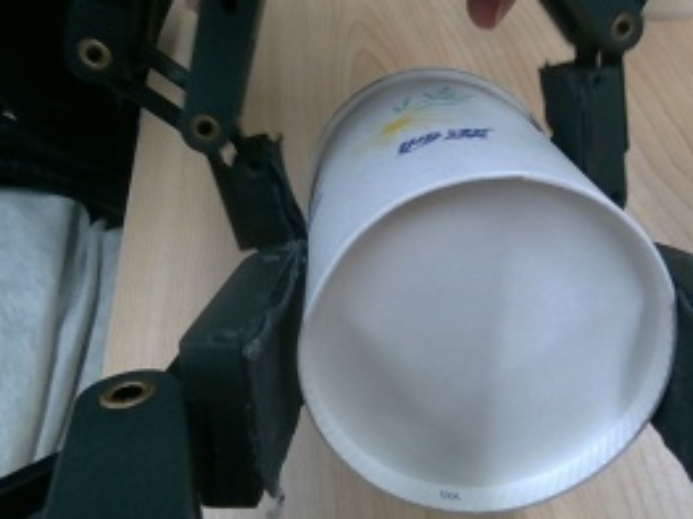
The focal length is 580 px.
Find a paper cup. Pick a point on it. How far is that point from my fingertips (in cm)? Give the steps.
Where the fingertips would meet: pixel (465, 285), depth ≈ 11.2 cm
Paper cup: pixel (486, 351), depth ≈ 8.1 cm
Ahead = object depth − fingertip depth = 8.1 − 11.2 = -3.1 cm
Right of the fingertips ≈ 0.0 cm
Down from the fingertips ≈ 0.8 cm
Total distance = √(ahead² + right² + down²) = √((-3.1)² + 0.0² + 0.8²) = 3.2 cm
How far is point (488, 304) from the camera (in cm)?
7.9
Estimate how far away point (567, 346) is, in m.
0.08
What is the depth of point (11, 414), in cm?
20.3
